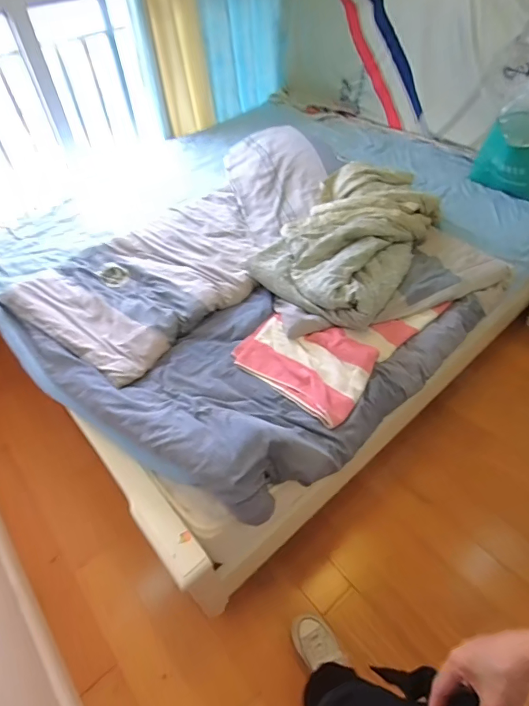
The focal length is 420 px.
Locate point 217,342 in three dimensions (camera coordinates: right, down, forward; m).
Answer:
(-0.139, -0.030, 1.230)

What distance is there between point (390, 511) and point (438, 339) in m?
0.658

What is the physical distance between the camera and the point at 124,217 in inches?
68.99

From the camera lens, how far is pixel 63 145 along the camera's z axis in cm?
228.9

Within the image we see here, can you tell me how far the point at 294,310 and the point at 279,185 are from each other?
73.6 cm

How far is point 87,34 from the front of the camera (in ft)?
7.008

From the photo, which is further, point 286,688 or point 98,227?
point 98,227

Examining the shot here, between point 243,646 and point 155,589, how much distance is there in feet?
1.053

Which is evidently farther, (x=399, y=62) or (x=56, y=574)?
(x=399, y=62)

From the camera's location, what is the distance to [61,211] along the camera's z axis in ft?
6.076

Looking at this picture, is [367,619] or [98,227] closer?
[367,619]

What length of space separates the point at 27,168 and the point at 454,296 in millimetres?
2316

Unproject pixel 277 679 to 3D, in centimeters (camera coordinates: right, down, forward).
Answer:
(3.6, 89.1, 113.9)

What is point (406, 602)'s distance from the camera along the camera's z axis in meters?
1.296

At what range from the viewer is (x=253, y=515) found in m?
0.907

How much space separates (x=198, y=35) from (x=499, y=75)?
1571mm

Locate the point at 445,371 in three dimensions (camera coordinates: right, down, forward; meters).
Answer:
(0.697, 0.072, 1.605)

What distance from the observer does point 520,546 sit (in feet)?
4.346

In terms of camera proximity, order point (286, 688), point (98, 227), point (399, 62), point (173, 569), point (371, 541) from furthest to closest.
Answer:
point (399, 62), point (98, 227), point (371, 541), point (286, 688), point (173, 569)

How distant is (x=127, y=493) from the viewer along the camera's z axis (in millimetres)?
968

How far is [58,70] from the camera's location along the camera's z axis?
2169 millimetres

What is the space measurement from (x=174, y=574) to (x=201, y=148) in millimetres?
2159

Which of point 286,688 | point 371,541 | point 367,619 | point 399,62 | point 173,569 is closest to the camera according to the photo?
point 173,569
